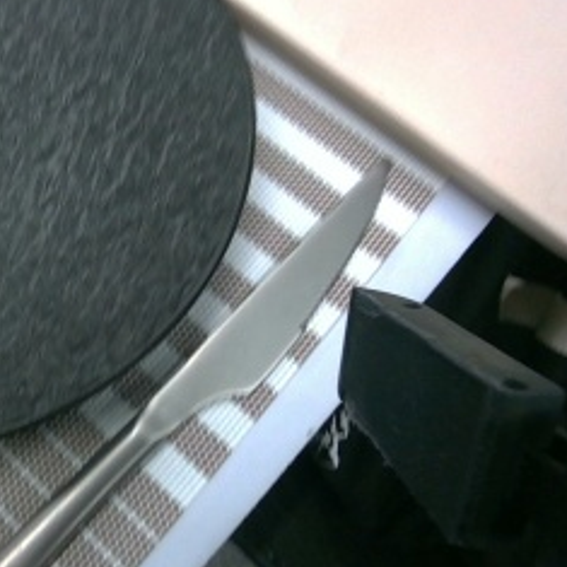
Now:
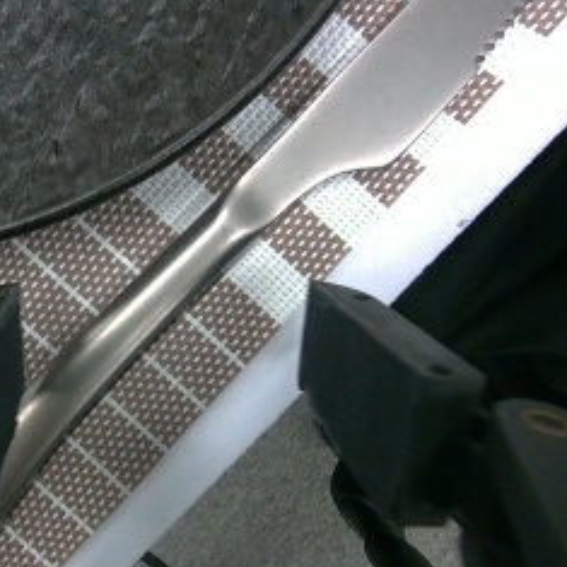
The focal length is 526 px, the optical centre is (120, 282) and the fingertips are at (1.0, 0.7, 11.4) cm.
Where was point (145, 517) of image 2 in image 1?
out of view
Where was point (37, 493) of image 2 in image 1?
out of view
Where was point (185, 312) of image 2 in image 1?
[114, 496]
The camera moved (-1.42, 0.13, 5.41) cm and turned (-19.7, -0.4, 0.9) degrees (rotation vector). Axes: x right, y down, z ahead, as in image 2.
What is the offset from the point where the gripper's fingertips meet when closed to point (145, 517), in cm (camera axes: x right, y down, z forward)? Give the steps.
In image 1: out of view, so can't triangulate
Depth ≈ 11.9 cm
Right of the camera = (x - centre x) * depth / focal length = (145 - 120) * 11.9 / 526 = 0.6 cm
Down from the camera = (y - centre y) * depth / focal length = (517 - 282) * 11.9 / 526 = 5.3 cm
From the fingertips = (right, down, depth) - fingertips = (0.6, 5.3, 11.9) - (1.0, 0.7, 11.4) = (-0.4, 4.6, 0.5) cm
Would the fingertips close on that exact spot? no
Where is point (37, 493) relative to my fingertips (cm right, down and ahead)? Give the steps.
In image 1: out of view, so can't triangulate
Depth ≈ 11.9 cm
Right of the camera = (x - centre x) * depth / focal length = (37 - 120) * 11.9 / 526 = -1.9 cm
Down from the camera = (y - centre y) * depth / focal length = (493 - 282) * 11.9 / 526 = 4.8 cm
From the fingertips = (right, down, depth) - fingertips = (-1.9, 4.8, 11.9) - (1.0, 0.7, 11.4) = (-2.9, 4.1, 0.5) cm
Would the fingertips close on that exact spot? no
